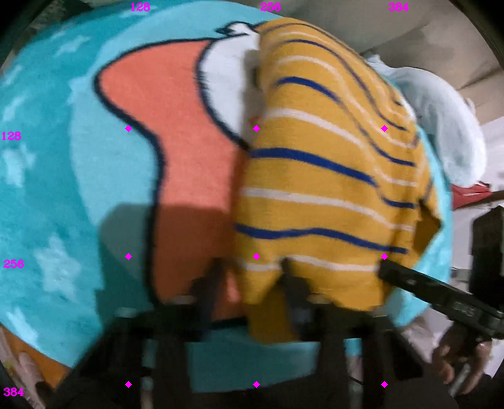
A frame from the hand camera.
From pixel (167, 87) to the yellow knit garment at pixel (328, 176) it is 15 cm.
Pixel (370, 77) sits 11 cm from the camera.
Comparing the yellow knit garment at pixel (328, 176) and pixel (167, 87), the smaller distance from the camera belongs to the yellow knit garment at pixel (328, 176).
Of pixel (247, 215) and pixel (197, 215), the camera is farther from pixel (197, 215).
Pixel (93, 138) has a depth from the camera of 11 cm.
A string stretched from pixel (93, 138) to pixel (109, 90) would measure 5 cm.
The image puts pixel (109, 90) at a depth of 11 cm.
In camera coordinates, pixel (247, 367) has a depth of 12 cm.
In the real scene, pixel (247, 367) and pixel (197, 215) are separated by 13 cm, point to point.
